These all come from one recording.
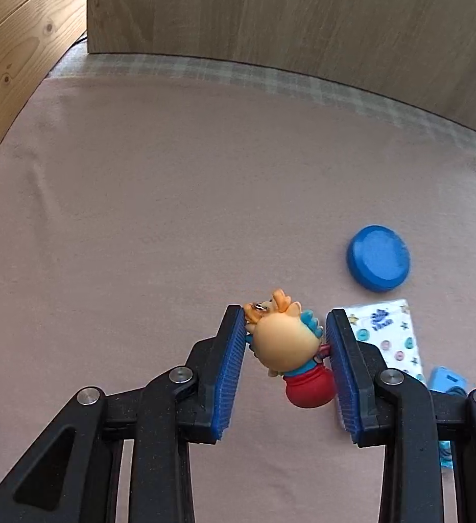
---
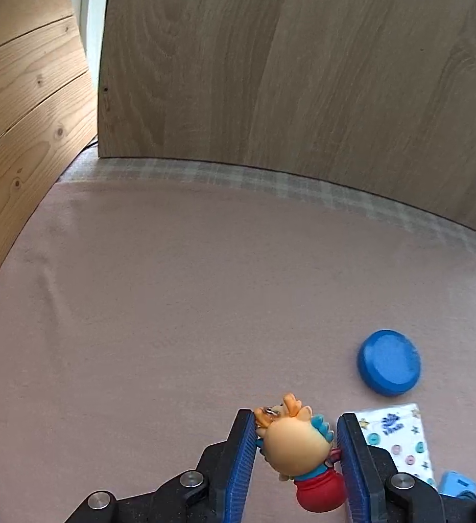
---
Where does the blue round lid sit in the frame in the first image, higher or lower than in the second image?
higher
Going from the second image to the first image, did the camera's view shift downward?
yes
